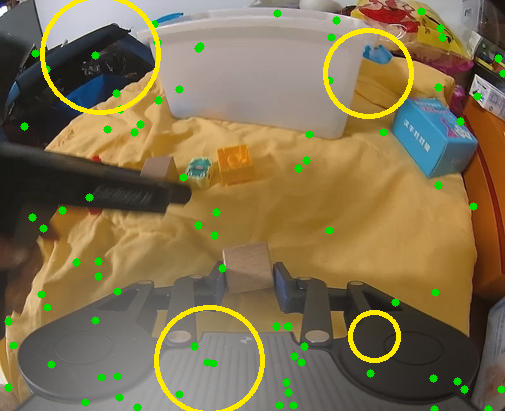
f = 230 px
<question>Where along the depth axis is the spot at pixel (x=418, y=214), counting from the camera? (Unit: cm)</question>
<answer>18.6</answer>
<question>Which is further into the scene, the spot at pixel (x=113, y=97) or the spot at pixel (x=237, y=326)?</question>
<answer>spot at pixel (x=113, y=97)</answer>
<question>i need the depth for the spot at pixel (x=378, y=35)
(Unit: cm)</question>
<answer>14.4</answer>
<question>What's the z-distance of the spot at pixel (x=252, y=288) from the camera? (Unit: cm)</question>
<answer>12.4</answer>
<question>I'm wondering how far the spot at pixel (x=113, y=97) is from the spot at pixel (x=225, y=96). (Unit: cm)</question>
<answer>25.7</answer>
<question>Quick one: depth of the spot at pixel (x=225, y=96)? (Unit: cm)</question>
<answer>25.8</answer>
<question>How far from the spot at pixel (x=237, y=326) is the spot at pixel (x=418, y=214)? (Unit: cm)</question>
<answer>19.1</answer>
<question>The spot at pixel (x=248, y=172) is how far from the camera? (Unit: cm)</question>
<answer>21.8</answer>
